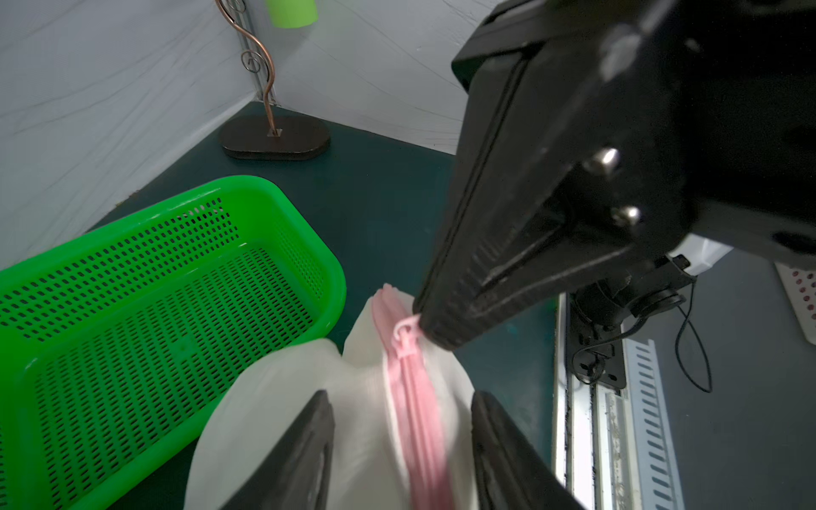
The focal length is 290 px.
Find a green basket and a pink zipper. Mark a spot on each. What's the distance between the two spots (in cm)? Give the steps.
Green basket: pixel (140, 314), depth ≈ 36.7 cm
Pink zipper: pixel (412, 394), depth ≈ 8.5 cm
Offset in the image plane ≈ 34.3 cm
Depth offset = 36.7 - 8.5 = 28.2 cm
Straight-line distance = sqrt(offset in the image plane^2 + depth offset^2) = sqrt(34.3^2 + 28.2^2) = 44.4 cm
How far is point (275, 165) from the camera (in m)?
0.554
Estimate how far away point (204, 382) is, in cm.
32.9
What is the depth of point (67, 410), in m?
0.305
